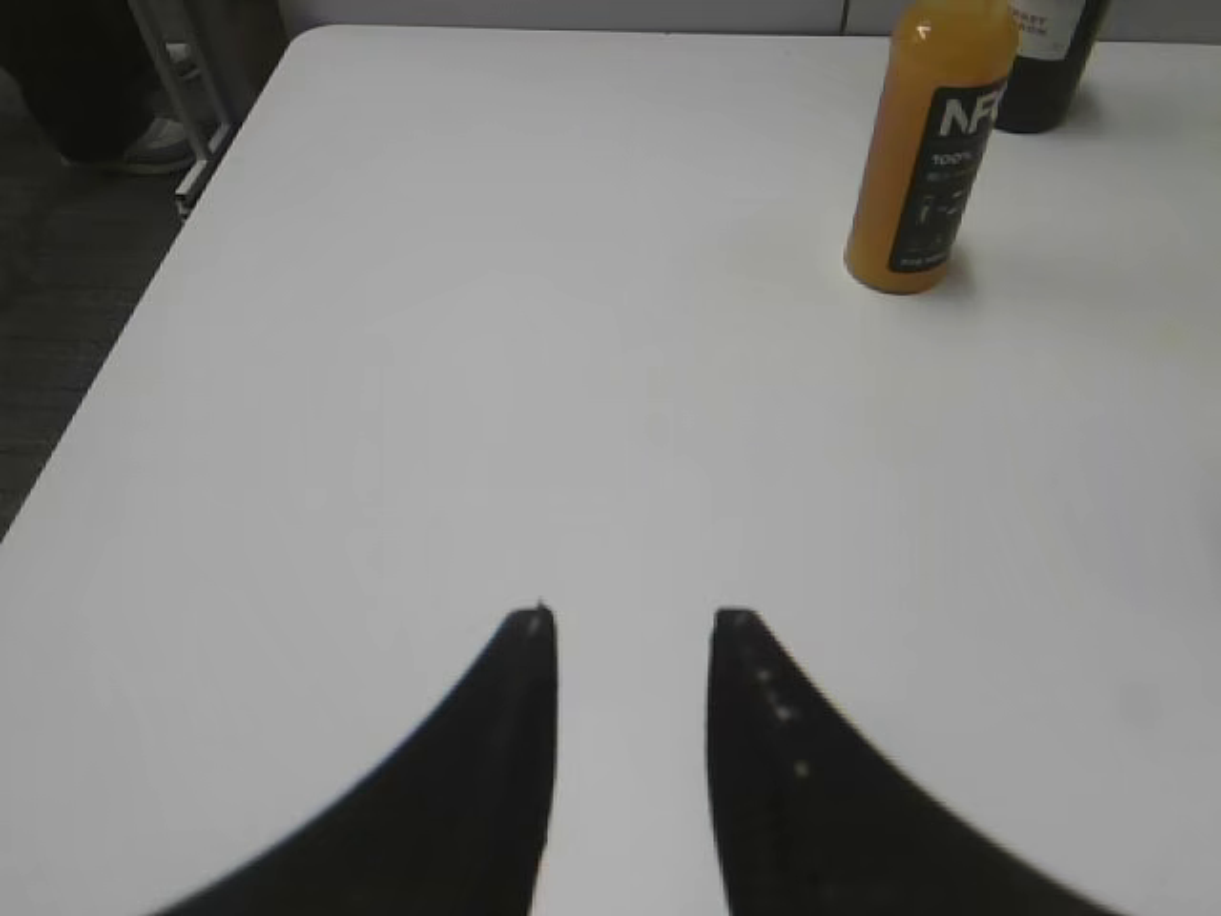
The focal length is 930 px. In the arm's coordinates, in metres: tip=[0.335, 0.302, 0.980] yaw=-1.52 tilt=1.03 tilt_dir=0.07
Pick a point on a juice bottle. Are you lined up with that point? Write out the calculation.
Juice bottle: at (933, 151)
Going straight down, the gripper lands: below the image
Gap right in the image: about 0.140 m
Gap up in the image: about 0.329 m
Image right, in the arm's axes = (cos(yaw), sin(yaw)) = (cos(-1.52), sin(-1.52)) = (0.051, -0.999)
Image up, in the arm's axes = (-sin(yaw), cos(yaw)) = (0.999, 0.051)
Move = gap right * image right + gap up * image up = 0.140 * (0.051, -0.999) + 0.329 * (0.999, 0.051) = (0.336, -0.123) m
New position = tip + move = (0.335, 0.302) + (0.336, -0.123) = (0.671, 0.179) m
Length of the move = sqrt(0.336^2 + (-0.123)^2) = 0.358 m
Lined up (within 0.02 m)? 0.358 >= 0.02, so no
